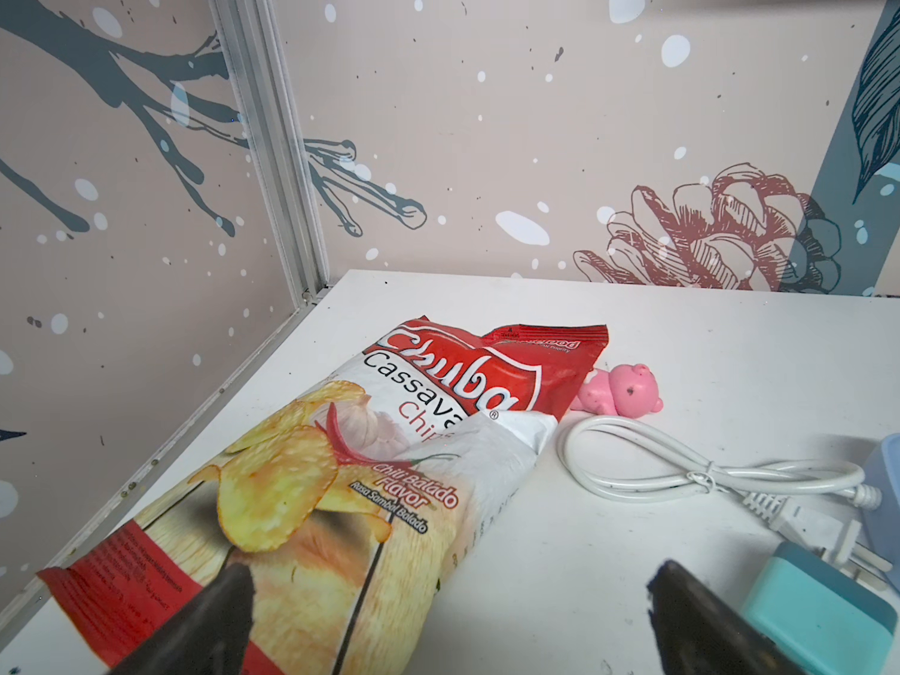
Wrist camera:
**Question:** Looking at the gripper, is the pink bear toy off to its left or its right?
(a) left
(b) right
**Answer:** b

**Question:** lateral delta fingertips to the teal adapter
(a) left by 14.7 centimeters
(b) right by 14.7 centimeters
**Answer:** b

**Question:** What vertical offset, in the gripper frame, lies between the teal adapter and the gripper's approach axis?
(a) down by 7.4 centimeters
(b) up by 7.4 centimeters
**Answer:** a

**Question:** The chips bag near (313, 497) sits on which side of the fingers, left or right?
(a) left
(b) right
**Answer:** a

**Question:** How far should the end effector advance along its axis to be level with the teal adapter?
(a) 2.3 centimeters
(b) 3.5 centimeters
**Answer:** b

